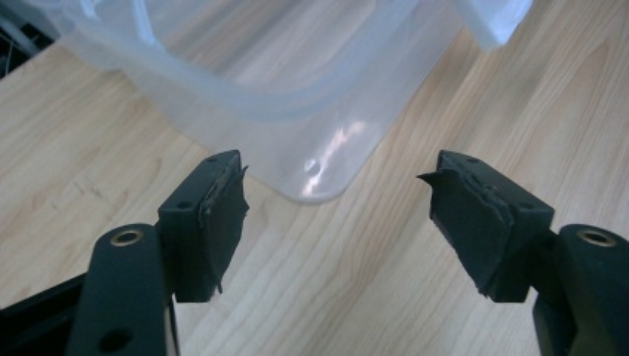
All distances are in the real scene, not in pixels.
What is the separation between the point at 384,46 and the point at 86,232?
10.58 inches

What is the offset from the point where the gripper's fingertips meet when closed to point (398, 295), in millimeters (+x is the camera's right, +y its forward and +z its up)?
(35, 62, -61)

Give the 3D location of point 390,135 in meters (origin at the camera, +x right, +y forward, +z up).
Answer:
(0.053, 0.225, 0.030)

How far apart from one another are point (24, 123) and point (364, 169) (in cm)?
31.2

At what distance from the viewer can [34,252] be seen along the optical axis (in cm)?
22.0

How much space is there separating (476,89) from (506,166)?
0.067 meters

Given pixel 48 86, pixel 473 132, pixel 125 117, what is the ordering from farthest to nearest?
pixel 48 86, pixel 125 117, pixel 473 132

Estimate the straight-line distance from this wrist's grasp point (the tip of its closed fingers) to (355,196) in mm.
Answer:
96

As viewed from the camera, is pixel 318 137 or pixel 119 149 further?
pixel 119 149

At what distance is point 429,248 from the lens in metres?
0.183

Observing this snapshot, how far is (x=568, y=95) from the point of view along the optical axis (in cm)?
22.0

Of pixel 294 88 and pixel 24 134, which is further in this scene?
pixel 24 134

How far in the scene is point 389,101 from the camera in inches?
9.49

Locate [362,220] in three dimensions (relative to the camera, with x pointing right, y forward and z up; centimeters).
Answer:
(2.9, 19.7, -2.6)

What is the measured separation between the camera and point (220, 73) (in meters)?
0.286

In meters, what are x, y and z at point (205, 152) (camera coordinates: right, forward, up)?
(-0.082, 0.243, 0.020)

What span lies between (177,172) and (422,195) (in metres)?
0.173

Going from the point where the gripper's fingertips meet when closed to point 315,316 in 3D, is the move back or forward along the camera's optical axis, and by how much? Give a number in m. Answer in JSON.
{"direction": "forward", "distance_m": 0.062}

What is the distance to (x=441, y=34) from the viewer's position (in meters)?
0.269

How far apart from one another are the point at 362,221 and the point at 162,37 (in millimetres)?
284

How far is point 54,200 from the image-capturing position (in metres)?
0.241

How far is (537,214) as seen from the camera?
0.215 ft

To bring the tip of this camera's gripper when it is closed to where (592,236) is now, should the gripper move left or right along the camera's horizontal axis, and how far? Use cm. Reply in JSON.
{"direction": "right", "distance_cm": 4.7}

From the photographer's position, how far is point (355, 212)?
201 mm

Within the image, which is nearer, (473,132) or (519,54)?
(473,132)

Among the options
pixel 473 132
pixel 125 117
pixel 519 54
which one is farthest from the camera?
pixel 125 117

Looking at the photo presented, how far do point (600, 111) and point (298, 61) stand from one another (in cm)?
22.0
